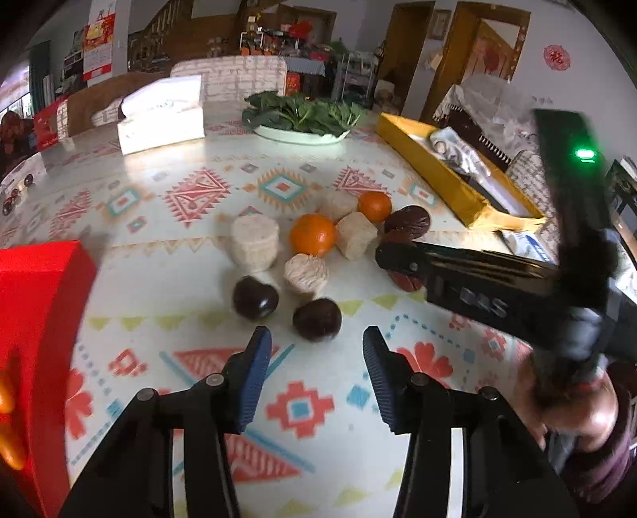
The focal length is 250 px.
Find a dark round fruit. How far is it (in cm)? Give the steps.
Pixel: (317, 320)
Edges: (292, 324), (341, 316)
Apparent size = sqrt((341 - 292)^2 + (324 - 316)^2) = 50 px
True size: about 2.8 cm
Depth = focal length * true size / apparent size = 250 * 2.8 / 50 = 14.0 cm
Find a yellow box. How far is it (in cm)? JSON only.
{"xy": [467, 204], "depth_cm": 25.3}
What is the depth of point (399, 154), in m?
0.375
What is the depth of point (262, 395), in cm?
12.0
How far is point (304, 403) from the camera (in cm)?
12.1
